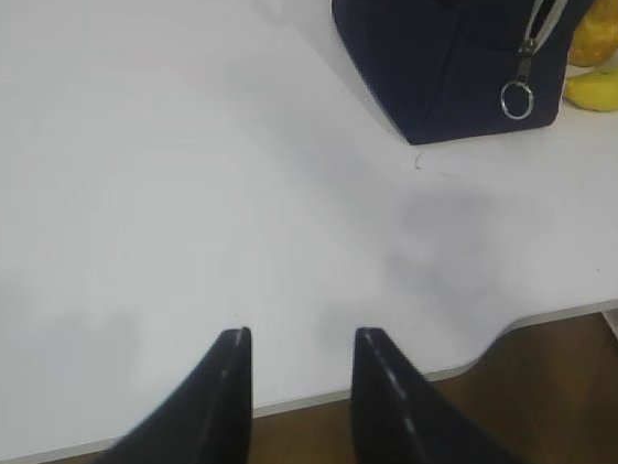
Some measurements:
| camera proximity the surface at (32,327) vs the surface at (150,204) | surface at (32,327) |
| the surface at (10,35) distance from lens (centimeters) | 44 |
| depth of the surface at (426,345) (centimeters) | 31 |
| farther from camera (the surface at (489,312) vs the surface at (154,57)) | surface at (154,57) |
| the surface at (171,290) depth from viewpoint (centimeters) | 32 |
